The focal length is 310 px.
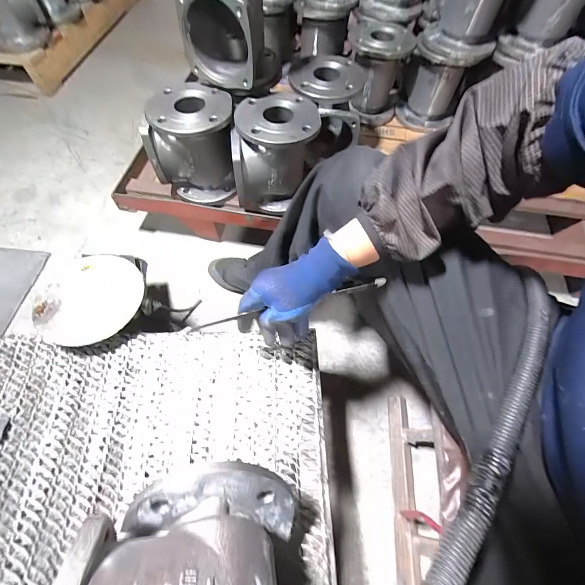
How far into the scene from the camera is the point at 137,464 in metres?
0.430

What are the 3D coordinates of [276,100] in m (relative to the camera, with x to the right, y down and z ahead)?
(-0.035, -0.413, 0.666)

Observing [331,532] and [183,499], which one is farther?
[331,532]

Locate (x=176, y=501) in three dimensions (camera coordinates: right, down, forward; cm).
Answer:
(-11.4, 20.4, 30.1)

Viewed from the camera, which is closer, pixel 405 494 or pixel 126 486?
pixel 126 486

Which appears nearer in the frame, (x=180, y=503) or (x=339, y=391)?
(x=180, y=503)

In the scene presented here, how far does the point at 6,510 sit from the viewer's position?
0.401 metres

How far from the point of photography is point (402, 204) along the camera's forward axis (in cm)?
31.5

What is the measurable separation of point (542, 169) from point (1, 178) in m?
1.361

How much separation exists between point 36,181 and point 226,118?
29.20 inches

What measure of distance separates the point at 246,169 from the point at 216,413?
50.3 cm

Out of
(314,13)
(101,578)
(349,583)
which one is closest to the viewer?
(101,578)

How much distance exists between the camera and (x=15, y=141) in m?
1.064

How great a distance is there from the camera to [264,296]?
1.168 feet

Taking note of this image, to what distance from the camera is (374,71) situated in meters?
0.861

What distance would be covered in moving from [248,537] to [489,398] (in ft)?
0.865

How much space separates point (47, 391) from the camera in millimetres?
477

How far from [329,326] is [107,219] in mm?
713

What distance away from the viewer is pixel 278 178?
72.0 cm

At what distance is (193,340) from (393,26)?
3.215ft

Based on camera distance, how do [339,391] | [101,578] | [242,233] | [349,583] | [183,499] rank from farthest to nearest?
[242,233]
[339,391]
[349,583]
[183,499]
[101,578]

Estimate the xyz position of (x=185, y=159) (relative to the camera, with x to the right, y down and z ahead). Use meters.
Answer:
(-0.241, -0.301, 0.699)

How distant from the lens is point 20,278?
78.9 cm
